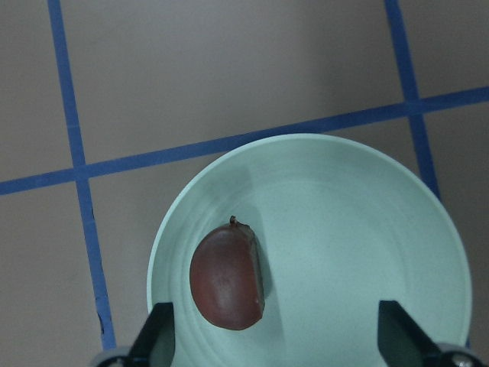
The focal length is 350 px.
### With 2 cm more along my pointing direction, would I still be short of the bun located at <227, 276>?
Yes

### Need the left-right offset of the bun located at <227, 276> wrt the fingertips. Report lengths in cm. Use a full sentence.
Lining my fingers up with the bun located at <227, 276> takes a sideways move of 2.4 cm to the left.

